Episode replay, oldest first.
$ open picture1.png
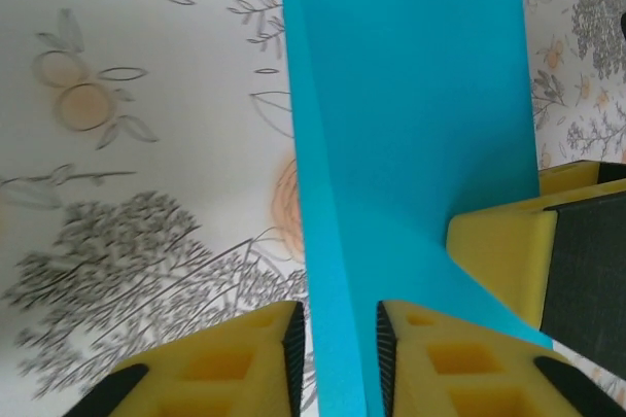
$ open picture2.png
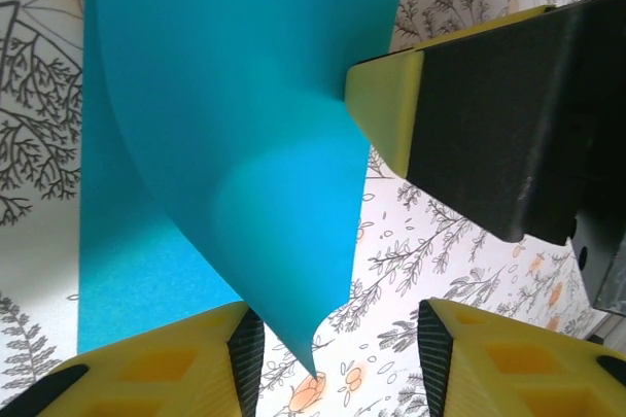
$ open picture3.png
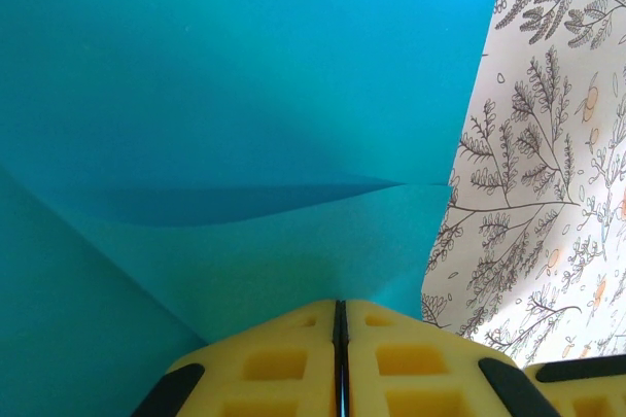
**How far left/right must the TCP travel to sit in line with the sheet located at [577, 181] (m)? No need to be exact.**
0.10m to the right.

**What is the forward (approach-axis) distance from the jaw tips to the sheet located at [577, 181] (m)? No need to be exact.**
0.08m.

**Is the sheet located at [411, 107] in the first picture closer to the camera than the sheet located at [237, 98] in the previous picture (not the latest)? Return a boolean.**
False

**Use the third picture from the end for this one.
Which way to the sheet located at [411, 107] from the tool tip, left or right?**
Right.

